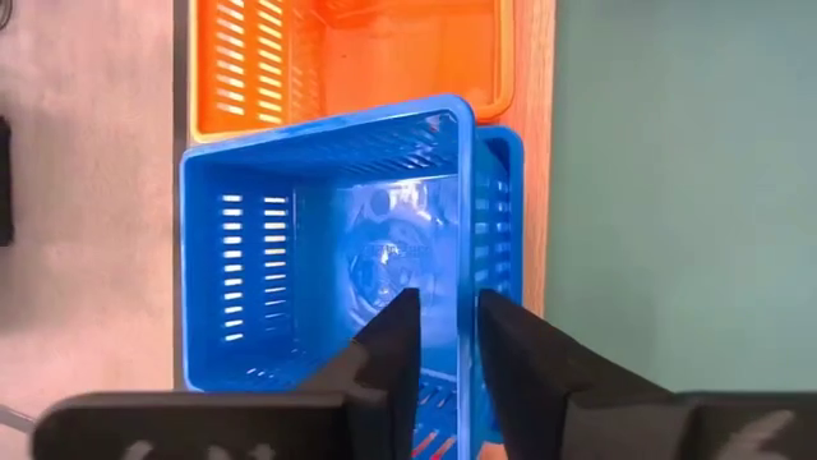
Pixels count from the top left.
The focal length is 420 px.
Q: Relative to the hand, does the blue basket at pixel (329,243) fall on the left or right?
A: Left, judging by the image.
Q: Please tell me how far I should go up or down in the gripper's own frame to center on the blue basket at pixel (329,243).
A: It's 3.3 cm down in the gripper's frame.
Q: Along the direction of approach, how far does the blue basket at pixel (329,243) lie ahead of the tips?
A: Looks like 13.2 cm.
